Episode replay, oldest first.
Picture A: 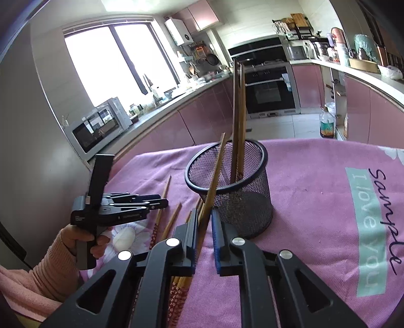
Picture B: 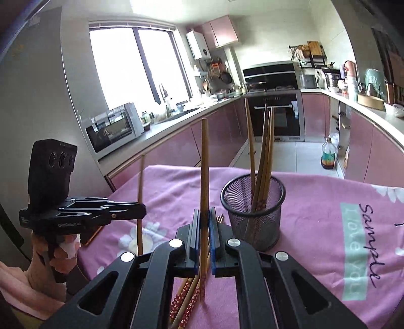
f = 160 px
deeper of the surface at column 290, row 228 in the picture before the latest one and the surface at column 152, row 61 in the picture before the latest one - The surface at column 152, row 61 in the picture before the latest one
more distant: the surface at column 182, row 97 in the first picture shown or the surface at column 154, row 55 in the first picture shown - The surface at column 154, row 55 in the first picture shown
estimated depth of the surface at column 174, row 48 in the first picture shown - 1.7 meters
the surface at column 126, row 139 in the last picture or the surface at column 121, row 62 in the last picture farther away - The surface at column 121, row 62 in the last picture
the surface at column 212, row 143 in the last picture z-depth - 1.4 meters
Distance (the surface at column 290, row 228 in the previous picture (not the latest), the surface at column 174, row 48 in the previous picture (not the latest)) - 2.6 meters
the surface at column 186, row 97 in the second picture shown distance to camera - 2.2 meters
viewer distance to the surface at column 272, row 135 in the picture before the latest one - 1.7 meters
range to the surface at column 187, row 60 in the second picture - 1.9 meters
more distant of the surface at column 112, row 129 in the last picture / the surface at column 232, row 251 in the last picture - The surface at column 112, row 129 in the last picture
